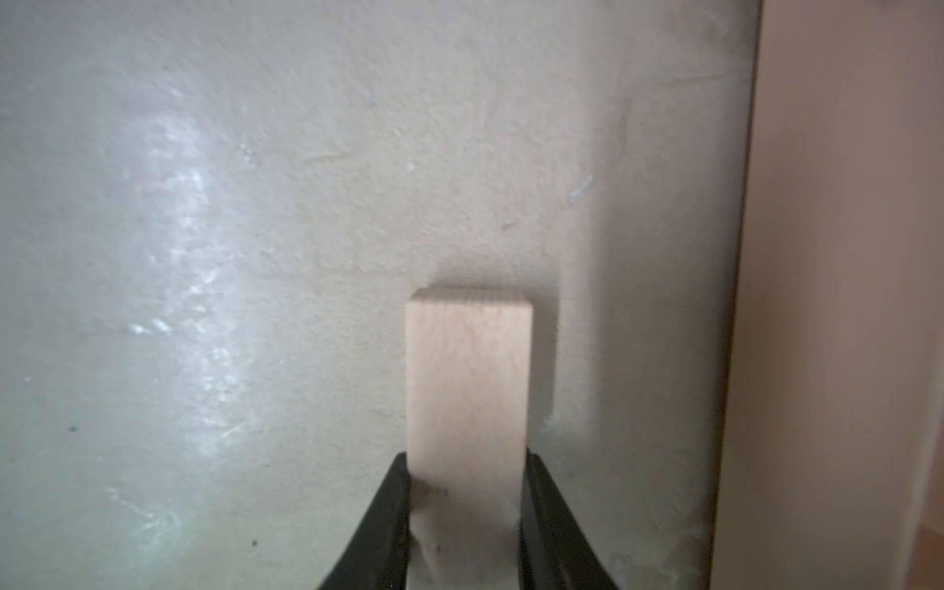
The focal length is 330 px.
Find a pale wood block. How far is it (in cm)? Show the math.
Location: (483, 394)
Edges: (407, 437), (525, 437)
Apparent size = 525 - 407 = 118 px
Physical size ≈ 2.9 cm
Depth = focal length × physical size / apparent size = 330 × 2.9 / 118 = 8.1 cm
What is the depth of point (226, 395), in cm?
9.0
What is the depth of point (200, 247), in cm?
8.5
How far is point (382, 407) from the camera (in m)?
0.097
